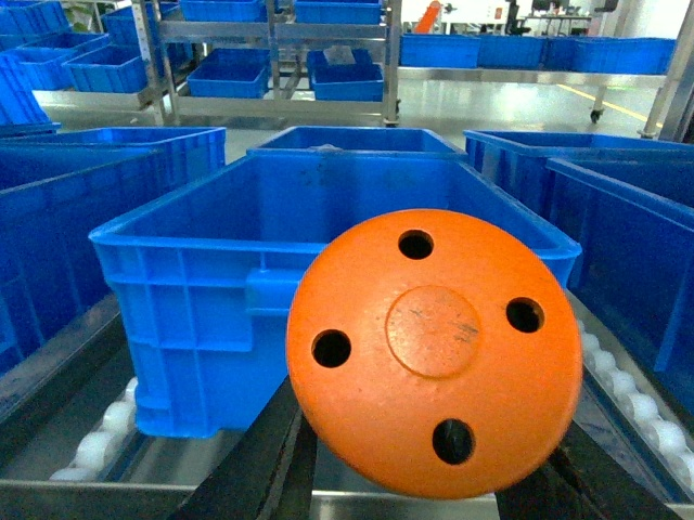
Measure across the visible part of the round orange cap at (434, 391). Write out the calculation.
Real size ≈ 4.4 cm
Opposite edges: (434, 210), (434, 497)
Size in pixels = 497 − 210 = 287 px
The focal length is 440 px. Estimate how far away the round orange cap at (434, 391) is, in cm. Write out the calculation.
Depth = focal length × real size / size in pixels = 440 × 4.4 / 287 = 6.7 cm
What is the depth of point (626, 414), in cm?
38.1
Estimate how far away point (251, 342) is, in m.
0.292
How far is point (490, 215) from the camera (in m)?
0.455
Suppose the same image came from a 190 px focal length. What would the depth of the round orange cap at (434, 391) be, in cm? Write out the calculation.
Depth = focal length × real size / size in pixels = 190 × 4.4 / 287 = 2.9 cm
